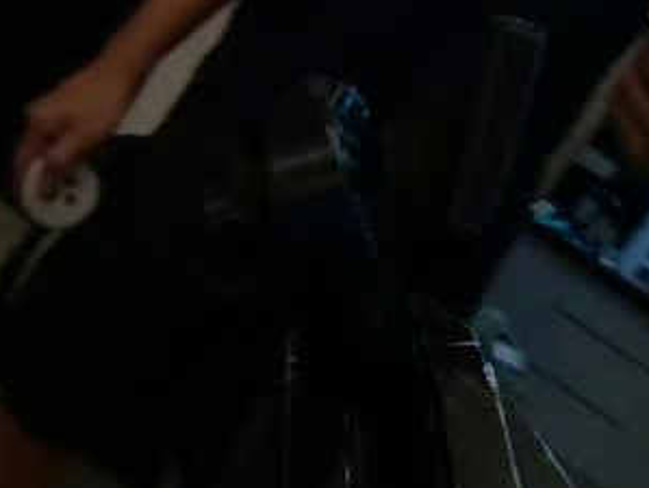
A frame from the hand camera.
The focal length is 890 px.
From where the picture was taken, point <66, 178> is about 76.0 cm away.
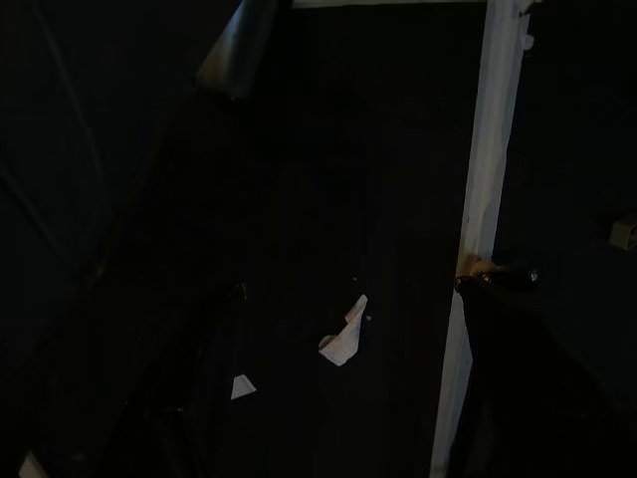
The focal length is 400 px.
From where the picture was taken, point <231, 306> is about 9.2 cm away.
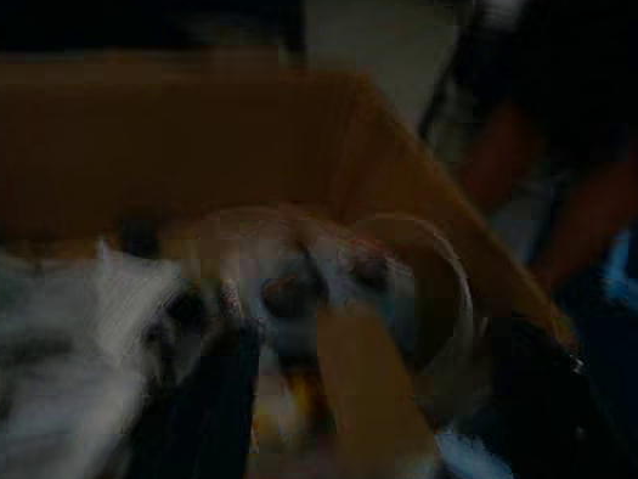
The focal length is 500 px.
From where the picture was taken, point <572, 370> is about 8.2 cm away.
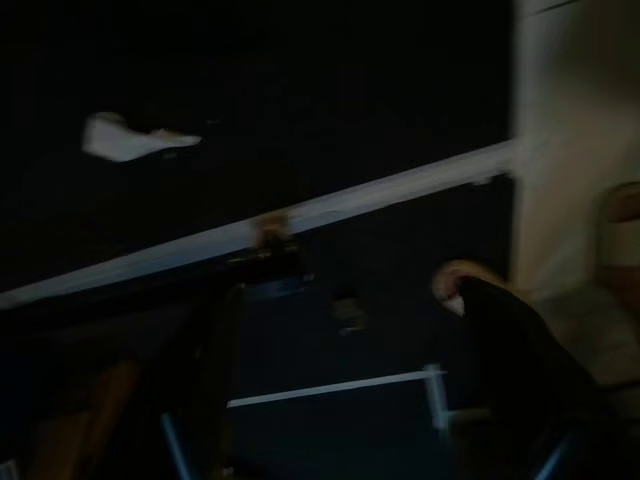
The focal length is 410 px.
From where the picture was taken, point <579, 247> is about 78.4 cm away.
